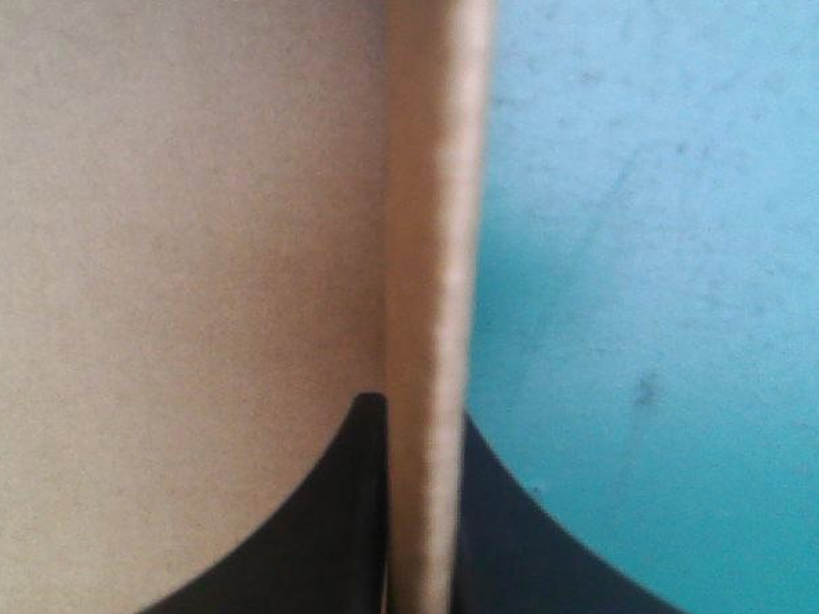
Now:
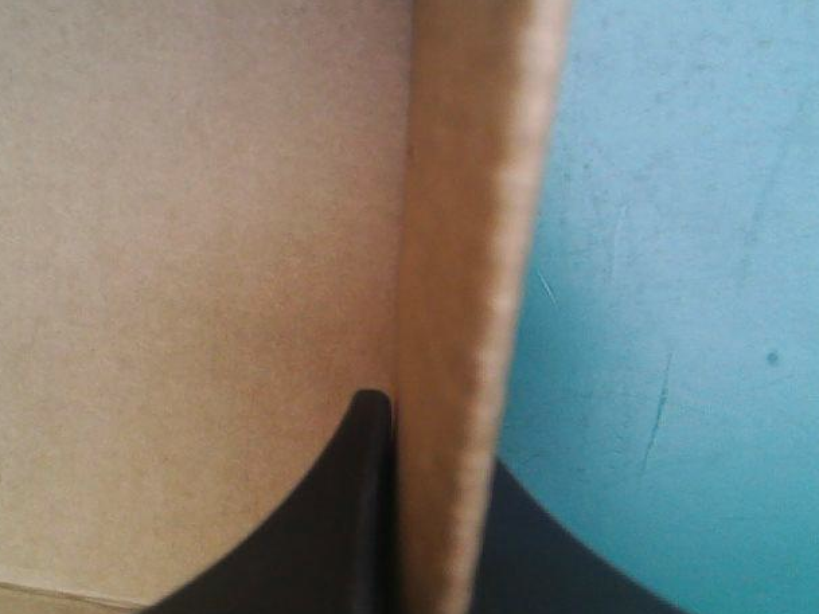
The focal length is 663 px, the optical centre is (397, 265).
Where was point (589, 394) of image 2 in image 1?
hidden
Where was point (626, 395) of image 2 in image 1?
hidden
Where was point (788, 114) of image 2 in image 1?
[599, 184]
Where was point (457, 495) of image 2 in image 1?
on the gripper
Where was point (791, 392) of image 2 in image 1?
hidden
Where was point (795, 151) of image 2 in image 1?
[601, 235]
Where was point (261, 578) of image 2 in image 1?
on the gripper
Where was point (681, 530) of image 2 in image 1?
out of view
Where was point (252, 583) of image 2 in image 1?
on the gripper
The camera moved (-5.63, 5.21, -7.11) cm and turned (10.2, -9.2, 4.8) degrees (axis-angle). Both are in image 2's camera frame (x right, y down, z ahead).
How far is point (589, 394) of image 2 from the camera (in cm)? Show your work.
In image 1: hidden, so can't triangulate
Depth ≈ 22.9 cm
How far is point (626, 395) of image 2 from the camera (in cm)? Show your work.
In image 1: hidden, so can't triangulate
Depth ≈ 22.7 cm
